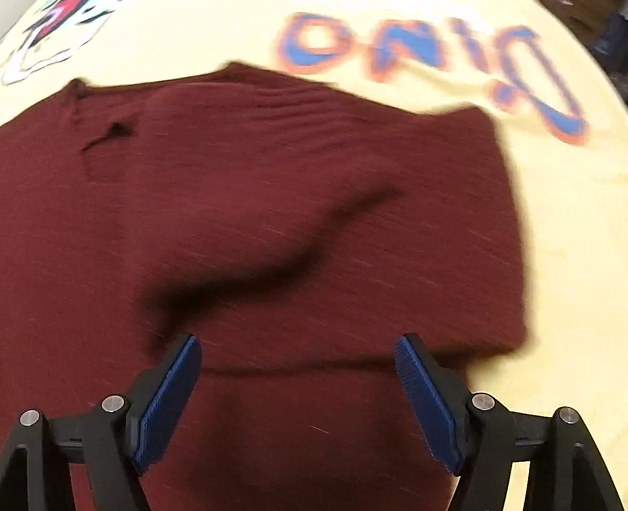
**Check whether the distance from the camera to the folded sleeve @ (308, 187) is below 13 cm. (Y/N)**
N.

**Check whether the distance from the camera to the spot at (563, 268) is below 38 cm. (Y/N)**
Y.

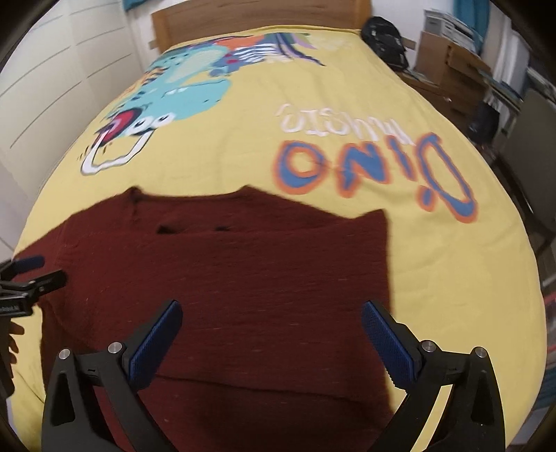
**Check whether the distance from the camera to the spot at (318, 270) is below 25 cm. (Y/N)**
Y.

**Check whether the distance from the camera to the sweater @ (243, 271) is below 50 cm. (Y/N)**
Y.

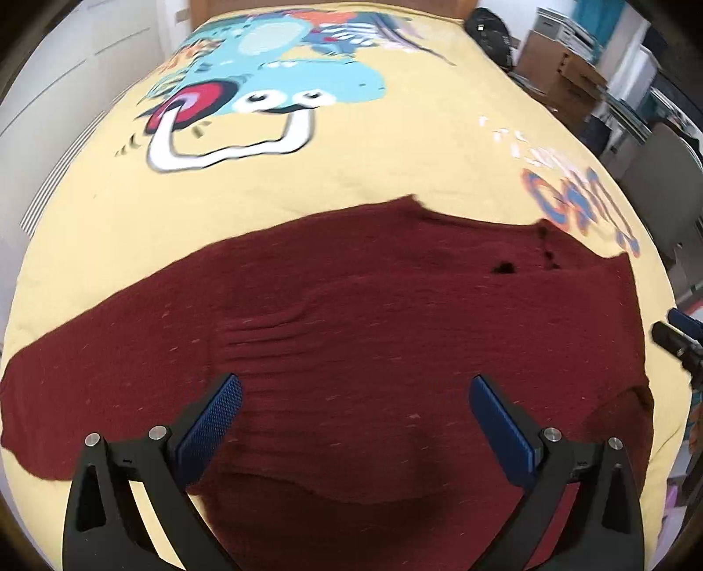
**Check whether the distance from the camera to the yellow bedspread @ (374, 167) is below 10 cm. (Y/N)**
N.

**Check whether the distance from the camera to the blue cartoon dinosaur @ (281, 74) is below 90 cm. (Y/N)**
Y.

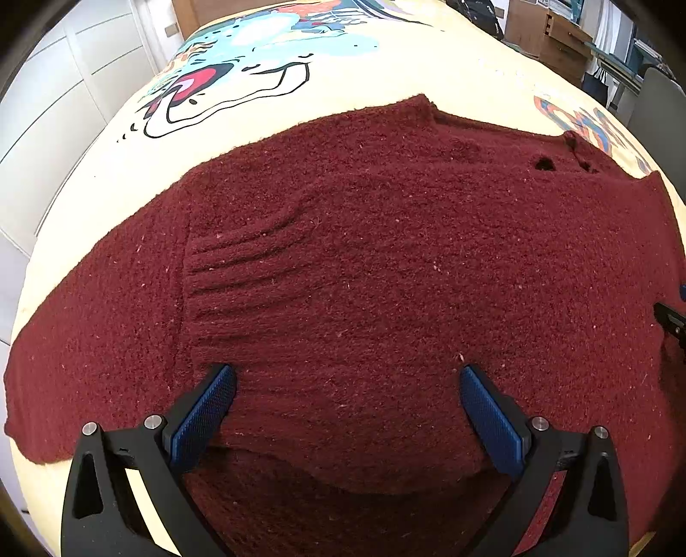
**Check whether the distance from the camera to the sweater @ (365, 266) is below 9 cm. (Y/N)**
N.

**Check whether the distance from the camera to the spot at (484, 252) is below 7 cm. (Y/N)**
N.

